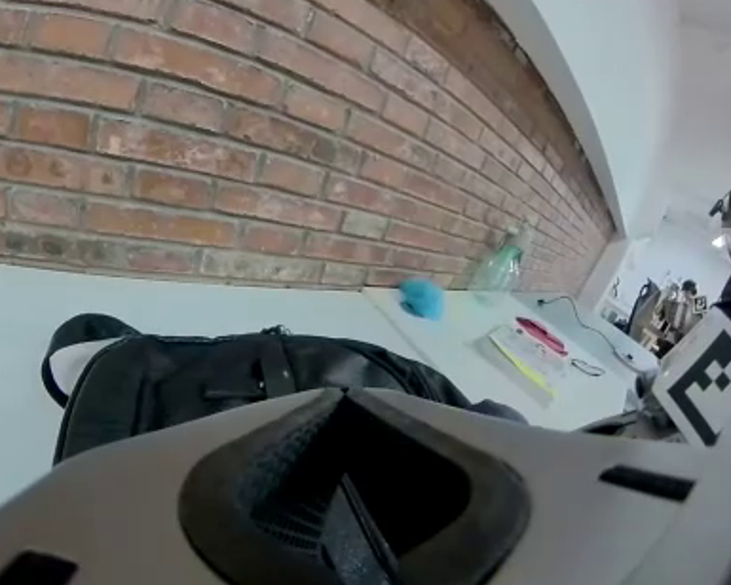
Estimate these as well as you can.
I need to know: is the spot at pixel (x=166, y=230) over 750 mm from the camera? no
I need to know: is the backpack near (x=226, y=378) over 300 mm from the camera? no
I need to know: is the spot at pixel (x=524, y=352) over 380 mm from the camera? yes
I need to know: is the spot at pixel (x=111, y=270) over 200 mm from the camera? yes
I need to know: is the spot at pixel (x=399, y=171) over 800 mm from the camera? no
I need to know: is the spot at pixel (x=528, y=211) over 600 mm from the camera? yes
